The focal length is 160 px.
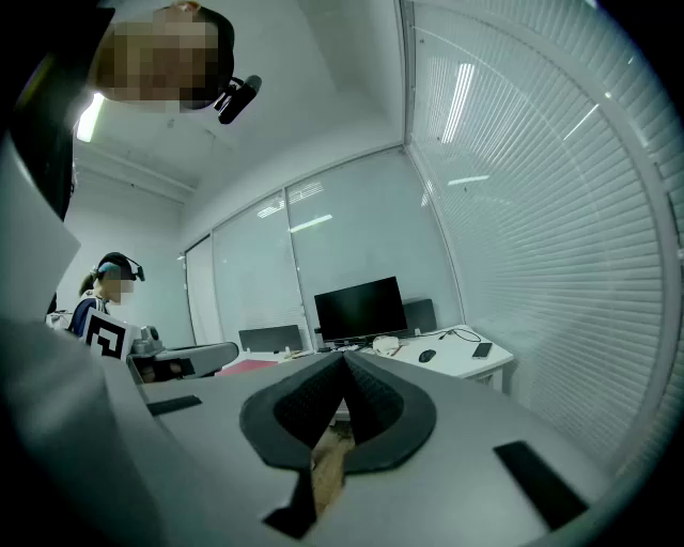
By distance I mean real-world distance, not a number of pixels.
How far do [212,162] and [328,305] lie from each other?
9.689 ft

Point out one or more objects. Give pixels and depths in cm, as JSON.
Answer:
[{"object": "monitor", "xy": [359, 310], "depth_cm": 108.6}]

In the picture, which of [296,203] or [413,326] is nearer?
[413,326]

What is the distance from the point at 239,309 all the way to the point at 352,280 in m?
1.34

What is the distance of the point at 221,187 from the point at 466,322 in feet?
10.84

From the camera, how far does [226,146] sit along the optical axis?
1797mm

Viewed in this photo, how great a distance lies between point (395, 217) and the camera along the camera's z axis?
4.084 feet

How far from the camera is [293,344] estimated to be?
1.37 metres

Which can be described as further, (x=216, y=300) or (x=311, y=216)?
(x=216, y=300)

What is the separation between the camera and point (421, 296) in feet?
3.75

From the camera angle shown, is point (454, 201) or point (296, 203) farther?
point (296, 203)

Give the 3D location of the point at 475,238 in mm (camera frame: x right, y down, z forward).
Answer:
(732, -180, 739)

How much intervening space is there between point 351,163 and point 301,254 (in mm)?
1005

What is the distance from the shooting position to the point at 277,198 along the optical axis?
5.272 ft

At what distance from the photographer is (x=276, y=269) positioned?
1525 mm

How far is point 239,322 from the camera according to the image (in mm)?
1627

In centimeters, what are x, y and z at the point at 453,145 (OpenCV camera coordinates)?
(57.4, -65.2, 61.2)

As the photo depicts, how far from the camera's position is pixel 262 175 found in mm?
1682
